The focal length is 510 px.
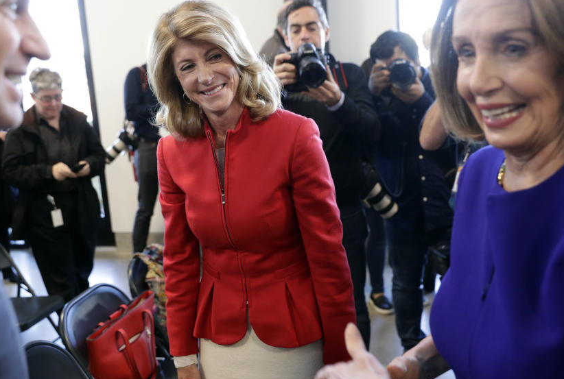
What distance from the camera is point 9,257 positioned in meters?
2.78

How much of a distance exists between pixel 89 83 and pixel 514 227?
4918 millimetres

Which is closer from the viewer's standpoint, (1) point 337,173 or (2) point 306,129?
(2) point 306,129

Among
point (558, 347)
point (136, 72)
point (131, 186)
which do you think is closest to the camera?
point (558, 347)

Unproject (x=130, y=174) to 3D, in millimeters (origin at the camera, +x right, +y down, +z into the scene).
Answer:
(-1515, -151, 5028)

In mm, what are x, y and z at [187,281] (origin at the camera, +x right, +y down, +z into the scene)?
(-276, 269, 1465)

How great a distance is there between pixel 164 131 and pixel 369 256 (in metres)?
2.27

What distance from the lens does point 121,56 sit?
481 centimetres

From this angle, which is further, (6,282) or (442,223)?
(6,282)

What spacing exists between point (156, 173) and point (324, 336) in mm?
3144

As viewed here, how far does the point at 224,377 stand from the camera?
140 cm

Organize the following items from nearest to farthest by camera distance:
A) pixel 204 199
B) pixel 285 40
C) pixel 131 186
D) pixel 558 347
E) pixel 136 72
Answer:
pixel 558 347 < pixel 204 199 < pixel 285 40 < pixel 136 72 < pixel 131 186

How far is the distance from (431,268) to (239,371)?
2.45m

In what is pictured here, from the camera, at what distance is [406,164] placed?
7.58ft

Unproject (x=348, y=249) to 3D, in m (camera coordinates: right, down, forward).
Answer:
(0.30, 0.26, 2.23)

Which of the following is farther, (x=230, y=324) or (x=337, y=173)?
(x=337, y=173)

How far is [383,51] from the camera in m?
2.42

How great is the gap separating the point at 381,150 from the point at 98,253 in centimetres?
375

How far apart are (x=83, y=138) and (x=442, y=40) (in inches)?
109

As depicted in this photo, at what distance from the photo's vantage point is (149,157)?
4.17 meters

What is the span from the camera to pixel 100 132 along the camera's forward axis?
5040mm

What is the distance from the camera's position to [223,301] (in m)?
1.38

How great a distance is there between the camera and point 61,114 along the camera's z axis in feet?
10.6
